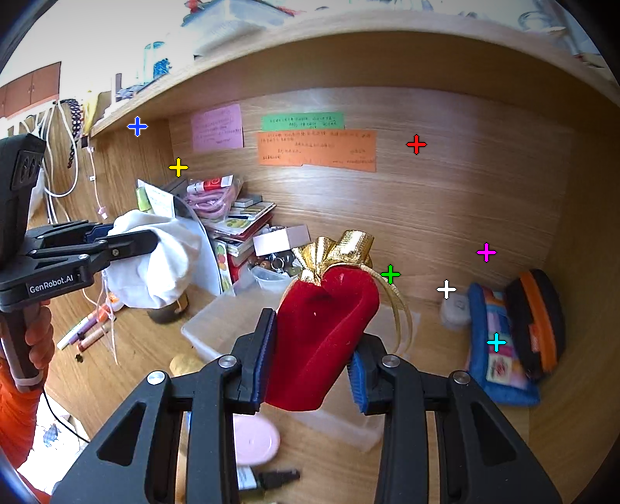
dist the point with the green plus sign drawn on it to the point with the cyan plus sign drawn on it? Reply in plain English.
21.8 centimetres or so.
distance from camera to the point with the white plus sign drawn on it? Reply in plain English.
Close to 35.9 centimetres.
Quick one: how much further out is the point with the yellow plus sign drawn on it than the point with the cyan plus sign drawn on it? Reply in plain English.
The point with the yellow plus sign drawn on it is 28.2 centimetres farther back.
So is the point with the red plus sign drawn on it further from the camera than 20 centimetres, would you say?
Yes
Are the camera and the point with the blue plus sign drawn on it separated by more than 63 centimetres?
No
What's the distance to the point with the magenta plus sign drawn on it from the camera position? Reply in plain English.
It's roughly 29.7 centimetres from the lens.
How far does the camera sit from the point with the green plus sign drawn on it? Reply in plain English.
Depth: 39.7 centimetres.
